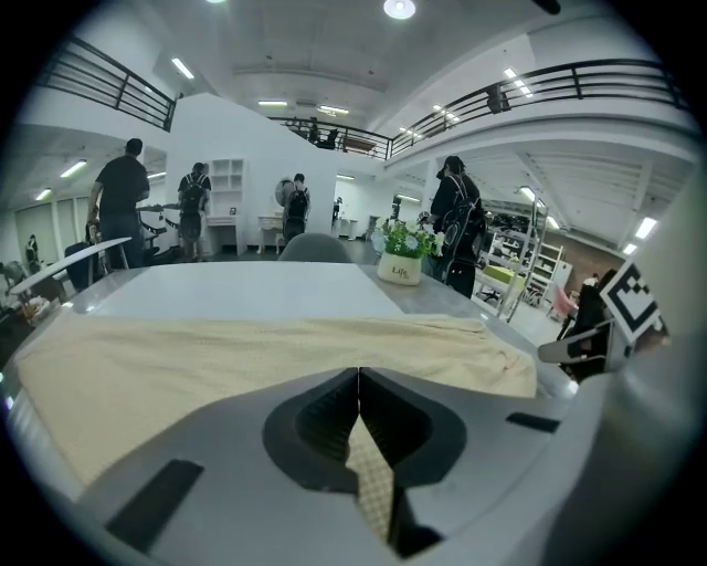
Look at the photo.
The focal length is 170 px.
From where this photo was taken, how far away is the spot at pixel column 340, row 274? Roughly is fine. Depth: 0.48 metres.
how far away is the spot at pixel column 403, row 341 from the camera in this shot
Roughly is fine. I'd estimate 0.22 metres.
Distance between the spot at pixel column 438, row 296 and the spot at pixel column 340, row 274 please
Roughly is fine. Around 0.28 metres.
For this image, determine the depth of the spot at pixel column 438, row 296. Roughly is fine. The depth is 0.42 metres.
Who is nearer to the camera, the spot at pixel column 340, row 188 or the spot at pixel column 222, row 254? The spot at pixel column 222, row 254, I think.
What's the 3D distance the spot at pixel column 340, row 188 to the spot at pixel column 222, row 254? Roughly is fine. I'd say 4.14 metres.
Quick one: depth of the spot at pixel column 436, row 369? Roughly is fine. 0.17 metres, roughly.
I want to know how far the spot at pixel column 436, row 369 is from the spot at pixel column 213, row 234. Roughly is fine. Estimated: 4.14 metres.
